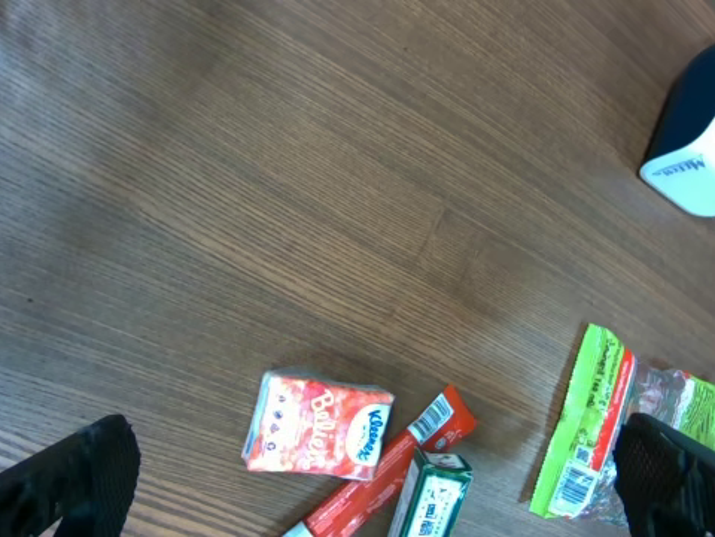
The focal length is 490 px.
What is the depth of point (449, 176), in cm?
32.4
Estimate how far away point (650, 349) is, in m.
0.390
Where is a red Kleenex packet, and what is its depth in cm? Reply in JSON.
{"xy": [321, 418], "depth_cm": 26.0}
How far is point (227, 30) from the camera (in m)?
0.273
